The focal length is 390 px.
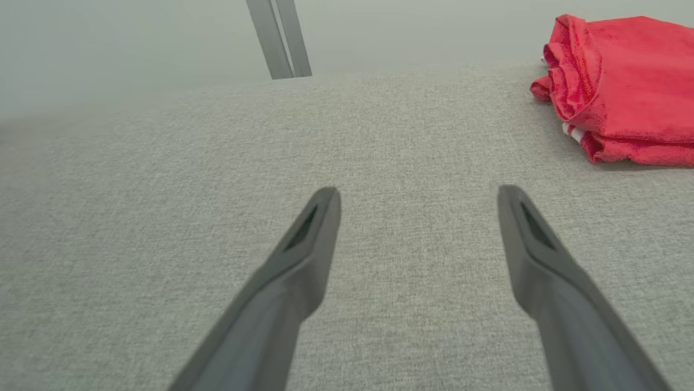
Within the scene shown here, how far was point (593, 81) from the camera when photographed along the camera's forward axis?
8.98 inches

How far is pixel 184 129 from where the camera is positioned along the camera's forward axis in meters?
0.352

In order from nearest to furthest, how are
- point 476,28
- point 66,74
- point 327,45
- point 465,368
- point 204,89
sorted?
1. point 465,368
2. point 204,89
3. point 476,28
4. point 327,45
5. point 66,74

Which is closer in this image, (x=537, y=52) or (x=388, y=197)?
(x=388, y=197)

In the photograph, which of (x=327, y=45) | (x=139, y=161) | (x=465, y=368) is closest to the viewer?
(x=465, y=368)

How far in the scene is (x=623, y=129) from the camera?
0.213m

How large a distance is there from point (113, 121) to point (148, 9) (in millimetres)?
400

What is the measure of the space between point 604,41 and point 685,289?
221 mm

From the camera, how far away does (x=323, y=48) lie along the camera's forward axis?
703 mm

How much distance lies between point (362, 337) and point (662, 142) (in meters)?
0.213

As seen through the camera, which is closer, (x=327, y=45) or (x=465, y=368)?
(x=465, y=368)

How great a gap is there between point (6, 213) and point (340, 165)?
236 mm

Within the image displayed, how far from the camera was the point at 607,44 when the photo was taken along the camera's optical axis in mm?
283

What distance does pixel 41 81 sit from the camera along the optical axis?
2.622ft

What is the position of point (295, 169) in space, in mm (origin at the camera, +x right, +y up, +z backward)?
(-34, 18, -276)

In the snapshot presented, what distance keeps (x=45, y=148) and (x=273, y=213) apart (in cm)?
25.7

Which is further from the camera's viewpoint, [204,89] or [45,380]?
[204,89]

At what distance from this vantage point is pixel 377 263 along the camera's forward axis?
20.5cm

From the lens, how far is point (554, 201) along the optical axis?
8.40 inches

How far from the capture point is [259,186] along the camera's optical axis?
0.268m

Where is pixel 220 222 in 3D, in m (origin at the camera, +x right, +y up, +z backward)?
(-0.074, -0.016, -0.248)

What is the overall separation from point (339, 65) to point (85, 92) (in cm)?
49.4

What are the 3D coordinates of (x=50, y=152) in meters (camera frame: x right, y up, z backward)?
(-0.250, 0.037, -0.361)
